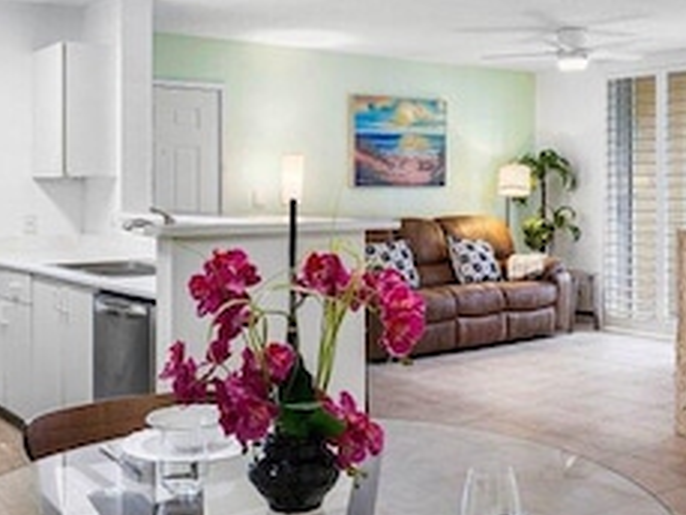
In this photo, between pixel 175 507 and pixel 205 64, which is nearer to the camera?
pixel 175 507

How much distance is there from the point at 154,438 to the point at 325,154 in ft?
18.4

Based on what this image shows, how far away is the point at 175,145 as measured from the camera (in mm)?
6664

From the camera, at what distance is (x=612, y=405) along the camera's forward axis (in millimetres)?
5426

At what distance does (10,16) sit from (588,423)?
13.6 ft

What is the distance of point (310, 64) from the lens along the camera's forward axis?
7.43m

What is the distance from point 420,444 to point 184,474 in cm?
69

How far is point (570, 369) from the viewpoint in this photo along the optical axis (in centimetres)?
650

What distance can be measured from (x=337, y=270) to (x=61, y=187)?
14.7ft

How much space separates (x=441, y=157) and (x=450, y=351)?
2080 millimetres

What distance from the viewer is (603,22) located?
20.6ft

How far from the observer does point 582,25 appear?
21.0 feet

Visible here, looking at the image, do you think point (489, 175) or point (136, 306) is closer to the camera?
point (136, 306)

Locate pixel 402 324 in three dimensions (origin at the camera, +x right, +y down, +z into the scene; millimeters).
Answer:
(110, 117, 1658)

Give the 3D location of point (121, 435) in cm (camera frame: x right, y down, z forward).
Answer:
(-55, 44, 239)

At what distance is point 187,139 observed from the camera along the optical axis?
6.73 m

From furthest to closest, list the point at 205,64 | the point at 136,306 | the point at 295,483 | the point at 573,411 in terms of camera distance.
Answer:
the point at 205,64, the point at 573,411, the point at 136,306, the point at 295,483

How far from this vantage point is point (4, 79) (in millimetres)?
5601

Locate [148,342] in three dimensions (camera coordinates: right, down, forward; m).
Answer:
(-0.80, 0.34, 3.88)

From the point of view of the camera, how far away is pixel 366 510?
6.21 feet

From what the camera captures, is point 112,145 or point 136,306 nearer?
point 136,306

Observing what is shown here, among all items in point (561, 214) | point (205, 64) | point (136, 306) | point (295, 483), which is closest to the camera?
point (295, 483)

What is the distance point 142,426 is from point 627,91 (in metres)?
6.79
